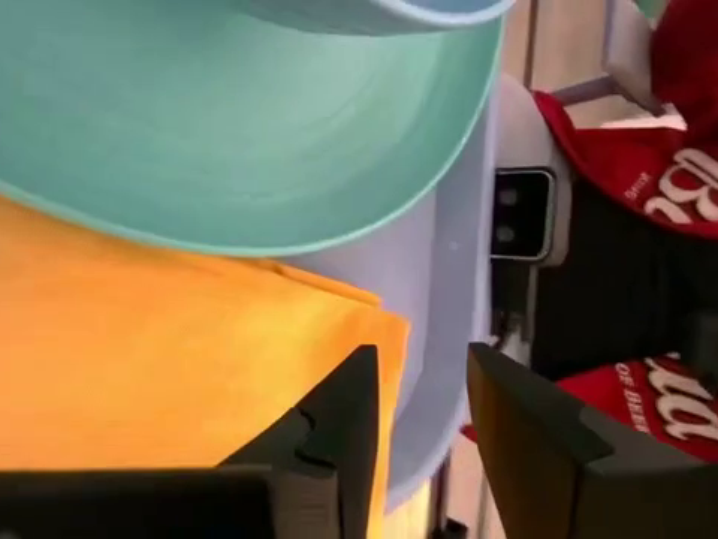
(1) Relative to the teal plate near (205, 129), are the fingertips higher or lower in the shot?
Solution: The fingertips are lower in the shot.
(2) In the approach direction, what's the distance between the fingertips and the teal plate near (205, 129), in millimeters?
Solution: Approx. 49 mm.
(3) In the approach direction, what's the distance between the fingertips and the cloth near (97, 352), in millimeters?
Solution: Approx. 10 mm.
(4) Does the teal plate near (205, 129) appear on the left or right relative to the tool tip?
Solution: Left, no doubt.
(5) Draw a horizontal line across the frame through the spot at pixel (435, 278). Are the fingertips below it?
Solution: Yes.
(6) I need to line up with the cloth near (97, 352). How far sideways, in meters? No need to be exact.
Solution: Best guess: 0.08 m to the left.
